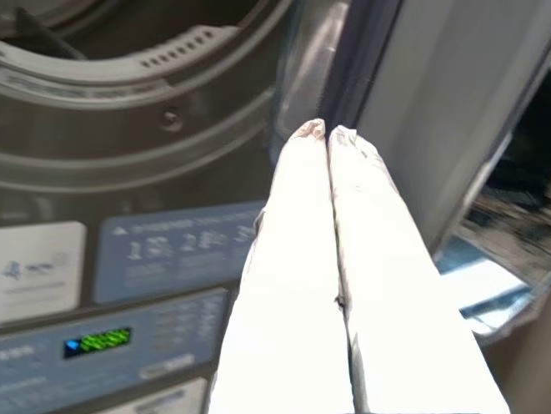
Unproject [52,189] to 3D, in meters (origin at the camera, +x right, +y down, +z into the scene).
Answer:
(-0.192, -0.016, 0.463)

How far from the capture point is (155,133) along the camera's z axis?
0.52m

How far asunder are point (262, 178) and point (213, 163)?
66 mm

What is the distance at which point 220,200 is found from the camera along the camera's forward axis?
1.902ft

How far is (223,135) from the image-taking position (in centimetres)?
55.6

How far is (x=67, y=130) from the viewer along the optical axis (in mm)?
468

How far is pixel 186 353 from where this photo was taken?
25.95 inches

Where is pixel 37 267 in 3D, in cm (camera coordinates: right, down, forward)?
(-21.3, 5.4, 48.6)

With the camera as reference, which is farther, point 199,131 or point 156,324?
point 156,324

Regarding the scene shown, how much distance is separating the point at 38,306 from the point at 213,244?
0.611 feet

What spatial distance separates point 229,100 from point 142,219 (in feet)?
0.49

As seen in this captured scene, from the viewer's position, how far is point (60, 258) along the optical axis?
495mm

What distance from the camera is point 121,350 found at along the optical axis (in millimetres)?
591

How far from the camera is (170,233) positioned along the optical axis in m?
0.56

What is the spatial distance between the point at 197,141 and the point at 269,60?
0.11 metres

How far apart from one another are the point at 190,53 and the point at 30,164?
0.593 ft

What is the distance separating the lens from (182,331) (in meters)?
0.64

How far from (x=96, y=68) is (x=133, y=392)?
37.3cm

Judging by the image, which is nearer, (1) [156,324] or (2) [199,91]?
(2) [199,91]

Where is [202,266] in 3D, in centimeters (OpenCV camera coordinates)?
(-8.3, 6.6, 60.7)
